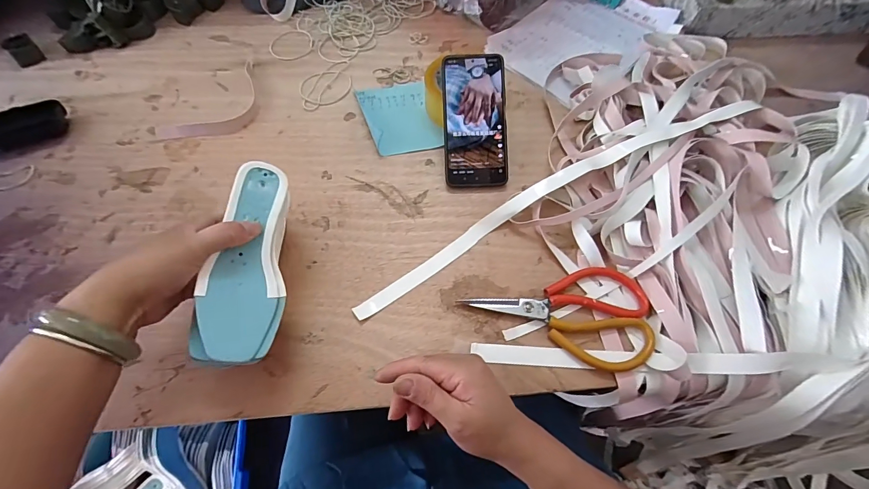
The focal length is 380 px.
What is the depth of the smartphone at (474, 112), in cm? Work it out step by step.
Opposite edges: (471, 54), (476, 187)
Actual span across the line of sight: about 16.7 cm
Span in pixels = sqrt((476 - 471)^2 + (187 - 54)^2) = 133 px
Depth = focal length * actual span / span in pixels = 380 * 16.7 / 133 = 47.7 cm
